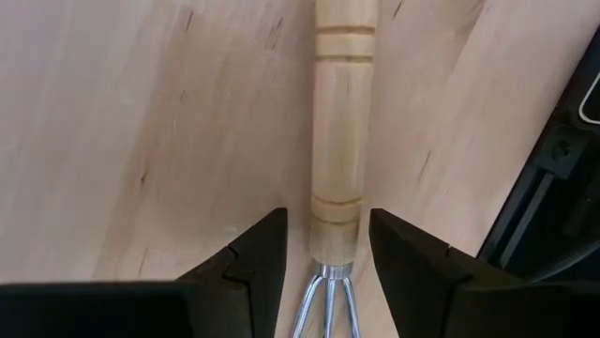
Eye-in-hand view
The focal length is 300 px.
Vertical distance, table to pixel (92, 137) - 0.000 meters
